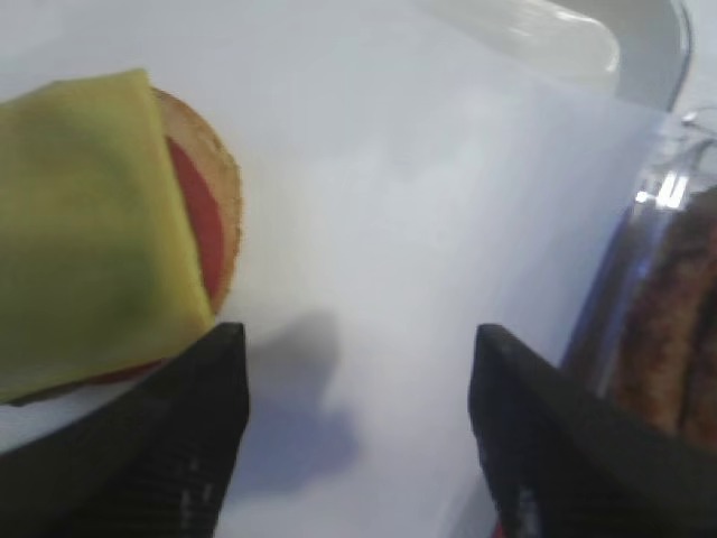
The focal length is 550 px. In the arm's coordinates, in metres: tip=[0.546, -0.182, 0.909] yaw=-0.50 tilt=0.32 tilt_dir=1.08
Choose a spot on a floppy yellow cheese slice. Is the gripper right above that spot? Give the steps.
Floppy yellow cheese slice: pixel (103, 294)
Where the gripper would land: (359, 307)
Gap right in the picture ≈ -0.072 m
Gap up in the picture ≈ 0.011 m
Picture right, in the arm's axes = (cos(yaw), sin(yaw)) = (cos(-0.50), sin(-0.50)) = (0.878, -0.479)
Picture up, in the arm's axes = (-sin(yaw), cos(yaw)) = (0.479, 0.878)
Move = gap right × picture right + gap up × picture up = -0.072 × (0.878, -0.479) + 0.011 × (0.479, 0.878) = (-0.058, 0.044) m
Target = tip + move = (0.546, -0.182) + (-0.058, 0.044) = (0.488, -0.138) m
Length of the move = √((-0.058)² + 0.044²) = 0.073 m
Lined up (within 0.02 m)? 0.073 ≥ 0.02, so no
